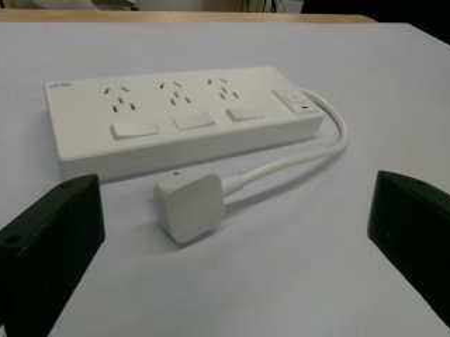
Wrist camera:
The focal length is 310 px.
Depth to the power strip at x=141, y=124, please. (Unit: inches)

roughly 8.1 inches

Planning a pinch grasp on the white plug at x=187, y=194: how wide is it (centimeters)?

roughly 3.8 centimeters

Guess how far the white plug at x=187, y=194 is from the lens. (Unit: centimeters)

roughly 16.2 centimeters

